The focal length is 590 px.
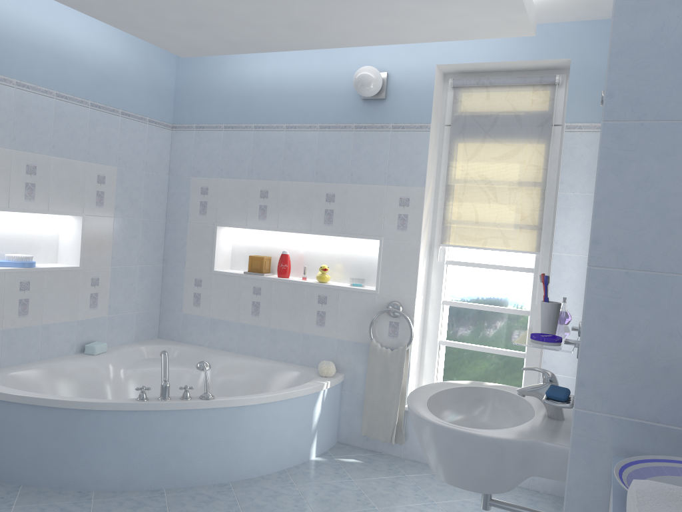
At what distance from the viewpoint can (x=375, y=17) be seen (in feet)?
9.32

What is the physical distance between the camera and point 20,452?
9.49ft

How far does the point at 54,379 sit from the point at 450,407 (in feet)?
8.24

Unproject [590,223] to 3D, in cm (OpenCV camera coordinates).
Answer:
(134, -18, 318)

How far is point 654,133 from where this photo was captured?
4.29 ft

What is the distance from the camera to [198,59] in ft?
14.0

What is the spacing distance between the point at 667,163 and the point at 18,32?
330cm

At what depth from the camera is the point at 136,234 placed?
4.15m

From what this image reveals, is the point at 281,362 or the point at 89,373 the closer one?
the point at 89,373

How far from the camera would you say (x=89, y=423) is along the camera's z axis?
2.87 m

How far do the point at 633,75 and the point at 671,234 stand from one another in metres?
0.36

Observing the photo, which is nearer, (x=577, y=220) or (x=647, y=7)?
(x=647, y=7)

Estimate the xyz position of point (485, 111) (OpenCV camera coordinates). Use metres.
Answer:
(0.87, -0.87, 3.58)

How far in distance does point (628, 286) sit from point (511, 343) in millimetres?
2309

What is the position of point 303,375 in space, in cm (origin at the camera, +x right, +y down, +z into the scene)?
(-24, 77, 381)

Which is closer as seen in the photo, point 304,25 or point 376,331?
point 304,25

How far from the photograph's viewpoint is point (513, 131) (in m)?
3.51

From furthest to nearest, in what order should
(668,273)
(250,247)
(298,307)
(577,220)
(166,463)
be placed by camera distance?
(250,247), (298,307), (577,220), (166,463), (668,273)

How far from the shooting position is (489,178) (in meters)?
3.58

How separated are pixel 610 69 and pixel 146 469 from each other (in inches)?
106

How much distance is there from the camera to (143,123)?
4.12m

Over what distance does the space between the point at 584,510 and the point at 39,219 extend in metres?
3.44

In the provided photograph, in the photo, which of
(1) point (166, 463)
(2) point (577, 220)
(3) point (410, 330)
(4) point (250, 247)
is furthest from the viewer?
(4) point (250, 247)
